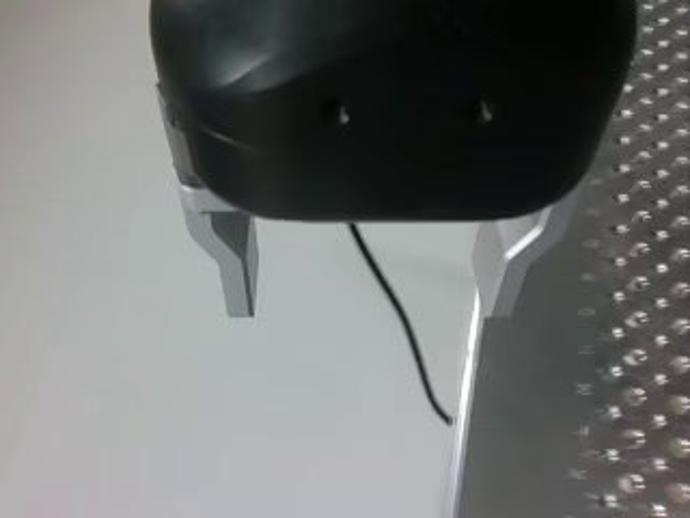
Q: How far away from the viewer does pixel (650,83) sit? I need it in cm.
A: About 40.0 cm
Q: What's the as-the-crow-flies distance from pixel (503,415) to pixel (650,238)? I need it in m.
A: About 0.126 m
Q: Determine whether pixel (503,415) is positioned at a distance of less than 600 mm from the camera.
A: Yes
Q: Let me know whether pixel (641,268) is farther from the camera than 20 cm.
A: Yes
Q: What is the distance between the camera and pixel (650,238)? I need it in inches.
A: About 13.8 in
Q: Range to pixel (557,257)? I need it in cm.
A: About 34.6 cm
